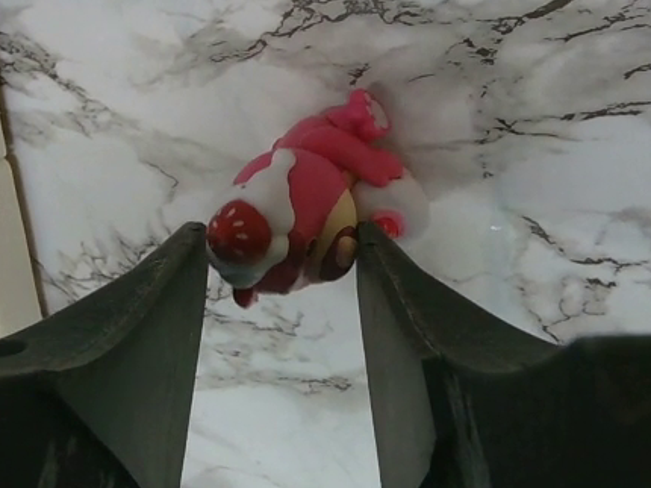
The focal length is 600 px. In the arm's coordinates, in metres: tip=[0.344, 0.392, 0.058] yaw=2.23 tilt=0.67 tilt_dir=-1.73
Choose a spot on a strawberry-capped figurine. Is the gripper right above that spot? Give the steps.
Strawberry-capped figurine: pixel (282, 237)
Where the gripper would land: (280, 236)
Error right in the image ≈ 0.011 m
Error up in the image ≈ 0.011 m
Image right, in the arm's axes = (cos(yaw), sin(yaw)) = (cos(2.23), sin(2.23)) = (-0.612, 0.790)
Image up, in the arm's axes = (-sin(yaw), cos(yaw)) = (-0.790, -0.612)
Move = error right · image right + error up · image up = 0.011 · (-0.612, 0.790) + 0.011 · (-0.790, -0.612) = (-0.015, 0.002) m
Target = tip + move = (0.344, 0.392) + (-0.015, 0.002) = (0.329, 0.394) m
Length of the move = √((-0.015)² + 0.002²) = 0.015 m
Lined up (within 0.02 m)? 0.015 < 0.02, so yes
